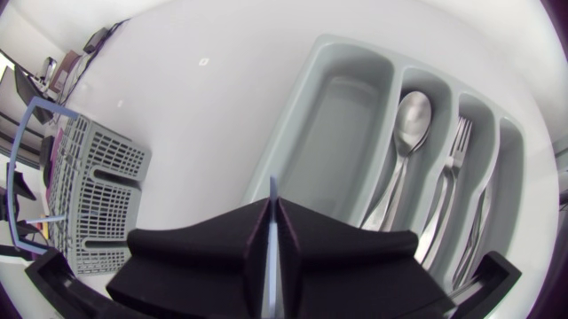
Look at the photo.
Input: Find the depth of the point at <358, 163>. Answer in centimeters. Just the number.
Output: 19
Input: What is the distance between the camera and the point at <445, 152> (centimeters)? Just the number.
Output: 13
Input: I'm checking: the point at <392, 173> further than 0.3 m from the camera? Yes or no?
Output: no
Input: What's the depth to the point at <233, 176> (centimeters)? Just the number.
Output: 22
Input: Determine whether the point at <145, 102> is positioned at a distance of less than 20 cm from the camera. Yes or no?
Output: no
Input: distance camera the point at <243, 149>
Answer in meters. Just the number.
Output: 0.23
